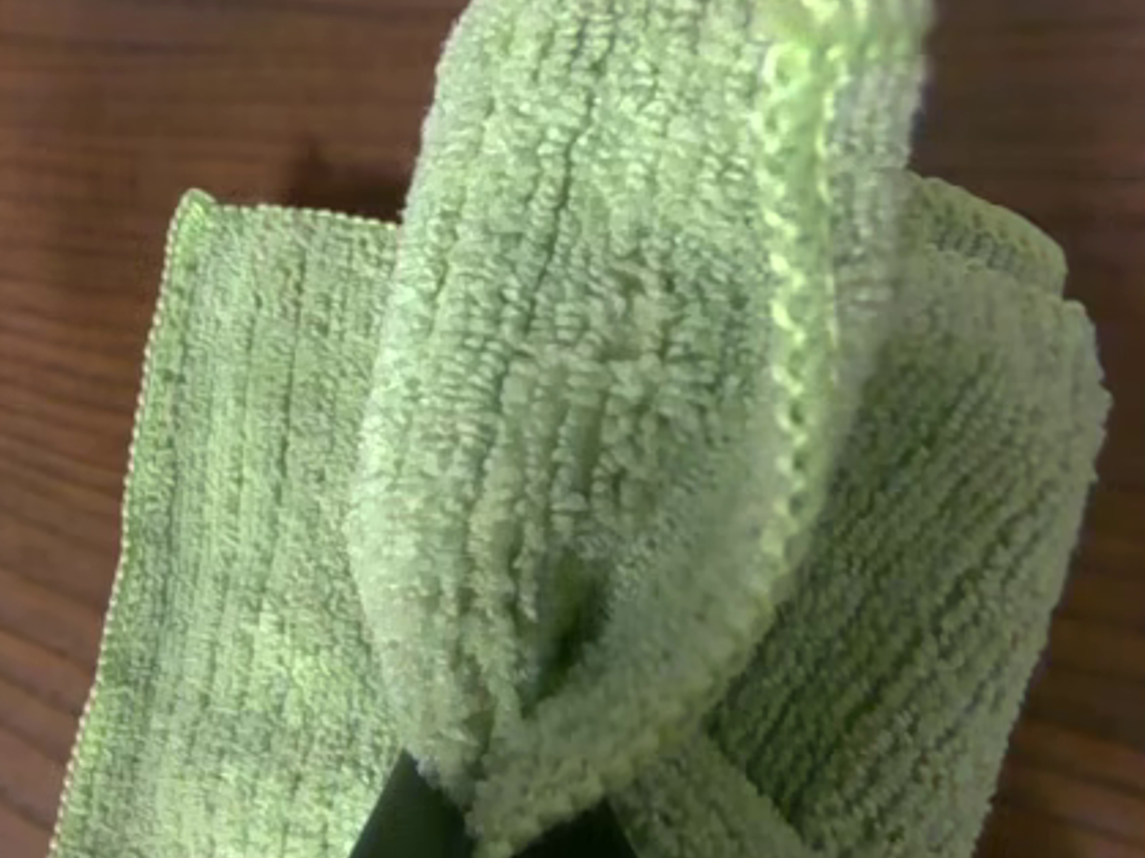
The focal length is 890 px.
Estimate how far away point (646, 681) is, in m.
0.081
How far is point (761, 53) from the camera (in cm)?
8.1
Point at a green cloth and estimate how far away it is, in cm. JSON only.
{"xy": [613, 449], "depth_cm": 8.5}
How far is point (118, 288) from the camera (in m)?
0.187
